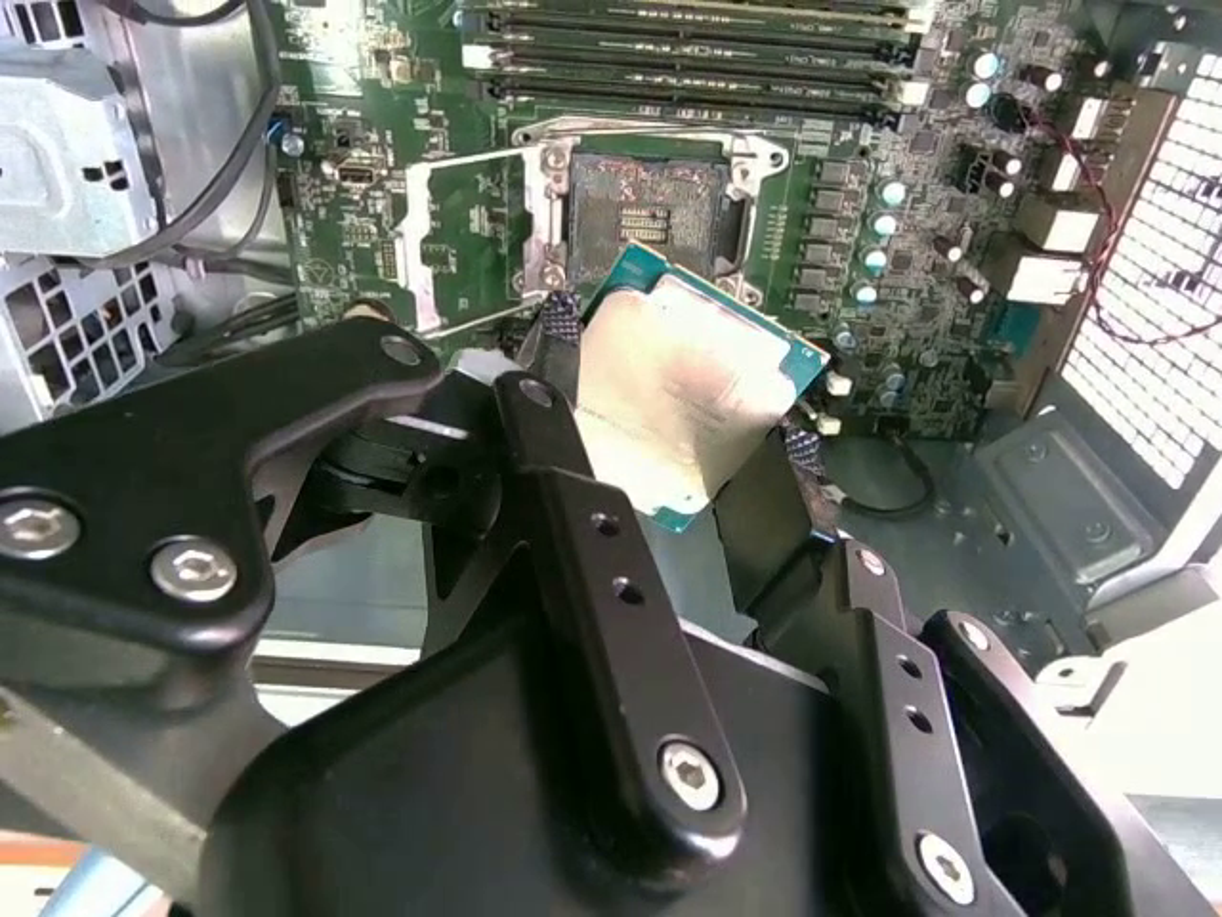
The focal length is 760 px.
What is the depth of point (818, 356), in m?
0.143
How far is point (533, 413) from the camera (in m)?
0.105
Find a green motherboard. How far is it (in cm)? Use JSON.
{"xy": [493, 144], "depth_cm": 28.2}
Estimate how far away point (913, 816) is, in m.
0.070
